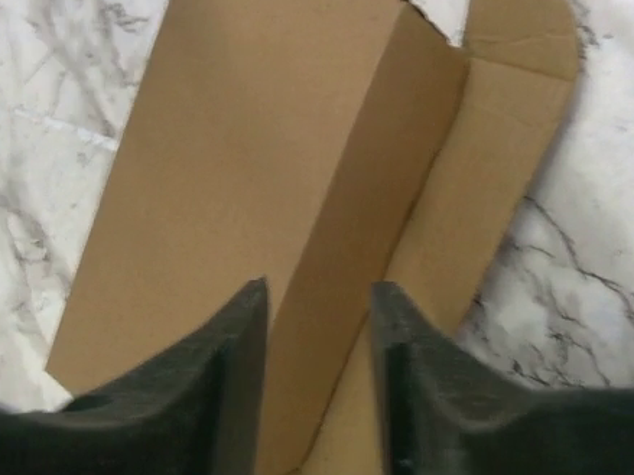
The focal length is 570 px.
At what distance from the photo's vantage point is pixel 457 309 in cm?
19.2

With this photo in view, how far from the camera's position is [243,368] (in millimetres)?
116

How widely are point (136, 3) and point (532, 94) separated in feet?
0.676

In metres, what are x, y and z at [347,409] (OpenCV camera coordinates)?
(0.012, 0.064, 0.214)

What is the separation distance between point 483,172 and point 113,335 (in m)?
0.148

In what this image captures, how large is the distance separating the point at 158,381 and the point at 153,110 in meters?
0.150

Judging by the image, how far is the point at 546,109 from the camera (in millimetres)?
181

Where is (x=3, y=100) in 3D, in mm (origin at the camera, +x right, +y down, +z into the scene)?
(-184, -81, 338)

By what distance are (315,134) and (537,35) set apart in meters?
0.081

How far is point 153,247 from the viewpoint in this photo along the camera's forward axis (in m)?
0.210

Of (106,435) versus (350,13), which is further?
(350,13)

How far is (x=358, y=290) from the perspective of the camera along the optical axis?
20.4 centimetres

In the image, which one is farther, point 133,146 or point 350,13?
point 133,146

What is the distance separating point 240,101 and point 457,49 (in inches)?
2.96

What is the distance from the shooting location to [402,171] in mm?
193

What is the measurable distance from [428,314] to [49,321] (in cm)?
21.9

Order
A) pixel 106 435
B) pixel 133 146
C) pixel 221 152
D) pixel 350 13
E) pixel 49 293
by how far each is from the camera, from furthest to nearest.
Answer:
pixel 49 293, pixel 133 146, pixel 221 152, pixel 350 13, pixel 106 435

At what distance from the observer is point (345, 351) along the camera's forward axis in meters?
0.212

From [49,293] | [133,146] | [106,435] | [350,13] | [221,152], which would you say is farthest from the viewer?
[49,293]

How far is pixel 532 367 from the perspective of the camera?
0.196m

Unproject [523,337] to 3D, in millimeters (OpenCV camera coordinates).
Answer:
(73, 35, 197)

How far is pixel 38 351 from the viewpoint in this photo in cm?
32.0
